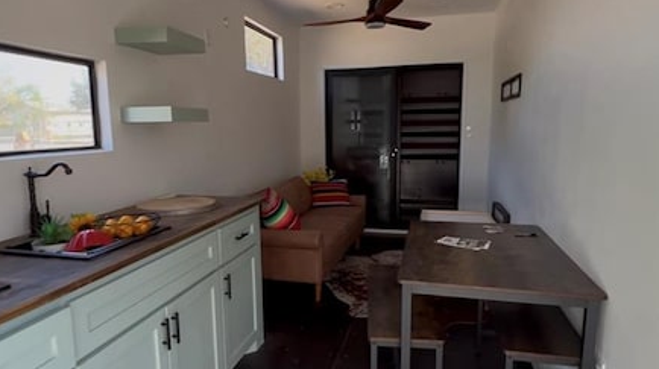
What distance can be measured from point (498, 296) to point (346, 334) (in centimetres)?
162

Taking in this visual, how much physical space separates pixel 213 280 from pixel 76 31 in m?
1.38

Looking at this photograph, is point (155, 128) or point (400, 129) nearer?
point (155, 128)

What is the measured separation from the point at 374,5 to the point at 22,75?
2778 mm

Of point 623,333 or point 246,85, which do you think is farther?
point 246,85

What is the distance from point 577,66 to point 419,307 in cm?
131

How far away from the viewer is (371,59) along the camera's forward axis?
5.76 meters

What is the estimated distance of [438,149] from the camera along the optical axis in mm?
5797

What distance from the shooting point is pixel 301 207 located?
4.91 m

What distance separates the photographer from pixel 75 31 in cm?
217

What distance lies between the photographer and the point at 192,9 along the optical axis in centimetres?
324

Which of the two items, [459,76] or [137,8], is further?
[459,76]

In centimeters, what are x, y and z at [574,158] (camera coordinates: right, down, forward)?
(110, -12, 210)

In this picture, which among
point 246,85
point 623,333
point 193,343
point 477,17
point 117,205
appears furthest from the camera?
point 477,17

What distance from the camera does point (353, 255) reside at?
4.93 meters

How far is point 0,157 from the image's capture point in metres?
1.83

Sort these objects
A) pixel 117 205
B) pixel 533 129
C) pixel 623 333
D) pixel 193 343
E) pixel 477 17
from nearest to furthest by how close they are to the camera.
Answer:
pixel 623 333
pixel 193 343
pixel 117 205
pixel 533 129
pixel 477 17

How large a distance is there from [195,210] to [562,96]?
1976 millimetres

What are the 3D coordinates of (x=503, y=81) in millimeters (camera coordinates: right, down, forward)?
(1690, -1007, 4548)

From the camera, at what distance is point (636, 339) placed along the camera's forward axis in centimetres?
139

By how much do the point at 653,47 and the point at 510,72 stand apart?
2882mm

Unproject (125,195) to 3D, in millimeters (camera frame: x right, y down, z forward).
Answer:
(-1152, 60, 2532)

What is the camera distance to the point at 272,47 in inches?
205
